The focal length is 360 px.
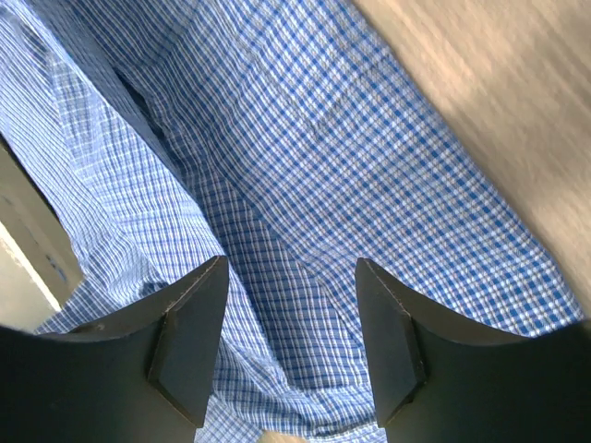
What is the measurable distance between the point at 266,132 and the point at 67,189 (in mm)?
261

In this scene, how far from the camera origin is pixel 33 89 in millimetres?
348

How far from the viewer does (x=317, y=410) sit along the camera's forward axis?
0.29 m

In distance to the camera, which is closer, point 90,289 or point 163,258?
point 163,258

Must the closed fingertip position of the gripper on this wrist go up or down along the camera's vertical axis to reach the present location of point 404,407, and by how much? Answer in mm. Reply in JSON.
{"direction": "down", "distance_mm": 25}

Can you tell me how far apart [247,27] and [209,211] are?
12.3 centimetres

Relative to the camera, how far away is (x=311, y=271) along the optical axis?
0.25m

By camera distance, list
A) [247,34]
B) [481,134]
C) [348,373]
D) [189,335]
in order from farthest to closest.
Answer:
[348,373]
[247,34]
[481,134]
[189,335]

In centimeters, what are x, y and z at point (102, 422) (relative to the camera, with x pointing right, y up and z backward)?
(-3.3, -3.4, -6.0)

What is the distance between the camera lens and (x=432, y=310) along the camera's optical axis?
88 mm

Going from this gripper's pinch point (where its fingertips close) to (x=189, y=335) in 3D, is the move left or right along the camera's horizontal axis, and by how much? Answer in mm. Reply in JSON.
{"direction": "left", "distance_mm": 26}

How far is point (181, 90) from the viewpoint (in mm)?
252

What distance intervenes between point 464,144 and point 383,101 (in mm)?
48

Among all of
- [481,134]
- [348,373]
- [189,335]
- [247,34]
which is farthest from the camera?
[348,373]

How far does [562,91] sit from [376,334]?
146mm

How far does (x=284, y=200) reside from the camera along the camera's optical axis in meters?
0.24

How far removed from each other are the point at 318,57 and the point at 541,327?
0.629 ft

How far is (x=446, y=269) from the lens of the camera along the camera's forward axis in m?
0.21

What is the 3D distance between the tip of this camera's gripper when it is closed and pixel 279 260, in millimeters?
105

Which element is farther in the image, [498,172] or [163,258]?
[163,258]

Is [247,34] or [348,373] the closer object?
[247,34]

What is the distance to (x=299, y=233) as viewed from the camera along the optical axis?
24.3cm

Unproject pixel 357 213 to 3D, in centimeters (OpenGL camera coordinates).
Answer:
(3.8, 0.5, -22.6)

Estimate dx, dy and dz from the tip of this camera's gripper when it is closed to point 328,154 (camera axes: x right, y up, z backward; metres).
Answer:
(0.022, 0.058, -0.070)

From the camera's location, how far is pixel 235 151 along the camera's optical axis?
24.4 centimetres

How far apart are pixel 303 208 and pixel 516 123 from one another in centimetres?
12.6

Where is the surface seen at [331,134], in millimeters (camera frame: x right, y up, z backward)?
(20, 51, -214)
